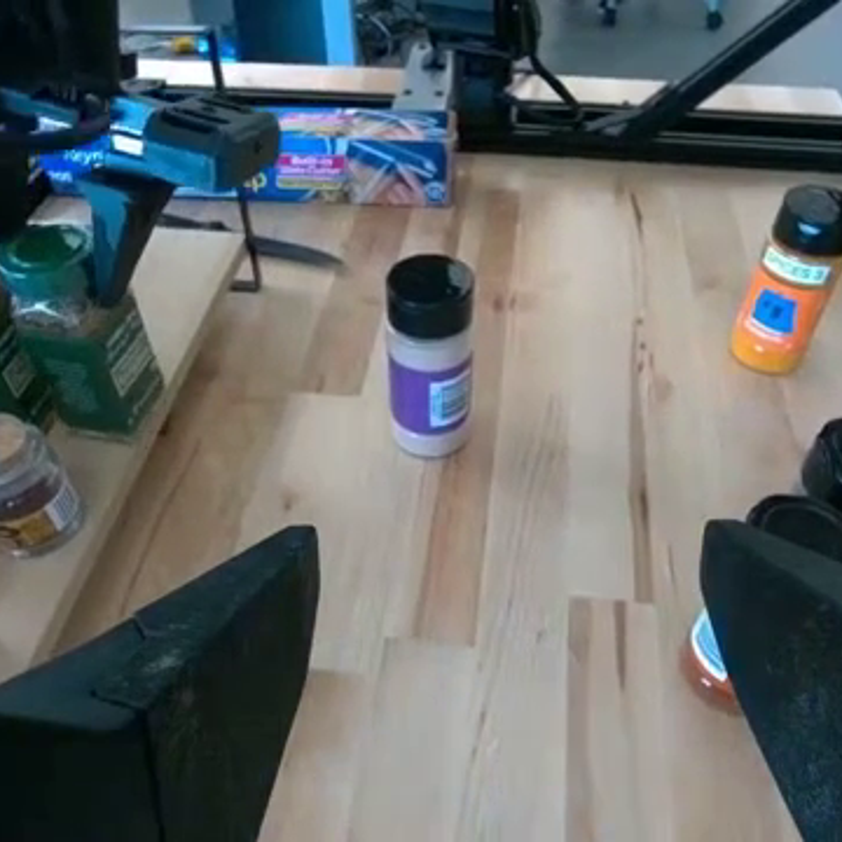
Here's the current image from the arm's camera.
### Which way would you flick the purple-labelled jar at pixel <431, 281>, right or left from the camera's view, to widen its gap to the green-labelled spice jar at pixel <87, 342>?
right

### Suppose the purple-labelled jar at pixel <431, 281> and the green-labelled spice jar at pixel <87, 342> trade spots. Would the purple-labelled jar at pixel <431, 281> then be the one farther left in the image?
yes

